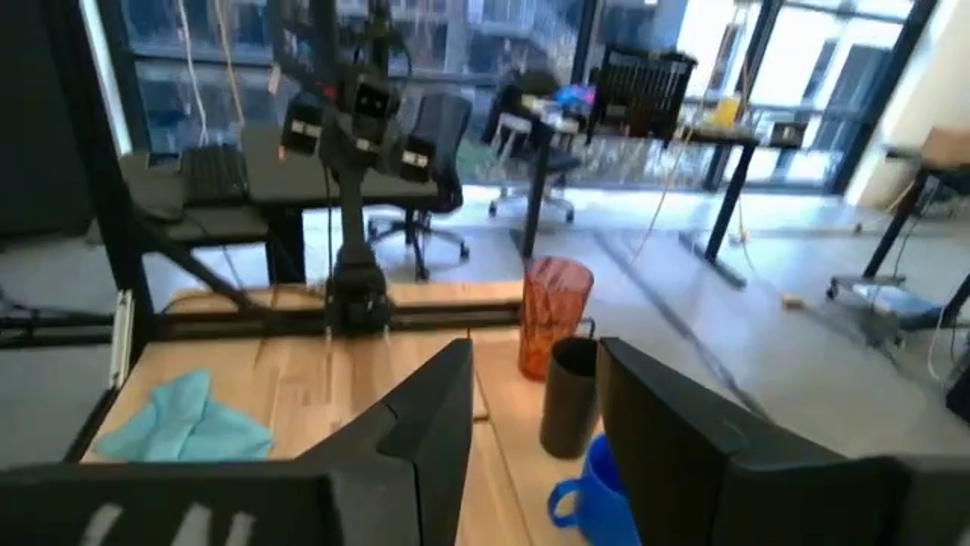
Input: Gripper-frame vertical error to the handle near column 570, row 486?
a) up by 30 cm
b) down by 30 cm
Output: b
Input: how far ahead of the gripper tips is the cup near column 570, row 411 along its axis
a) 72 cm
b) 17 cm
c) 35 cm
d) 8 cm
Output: c
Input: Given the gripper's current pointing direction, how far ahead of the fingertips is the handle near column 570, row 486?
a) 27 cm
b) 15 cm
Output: a
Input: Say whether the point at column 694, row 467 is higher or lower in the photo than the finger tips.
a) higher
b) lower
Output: b
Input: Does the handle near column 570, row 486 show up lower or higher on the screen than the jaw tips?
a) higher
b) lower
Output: b
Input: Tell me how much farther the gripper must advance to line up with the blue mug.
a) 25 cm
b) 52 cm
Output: a
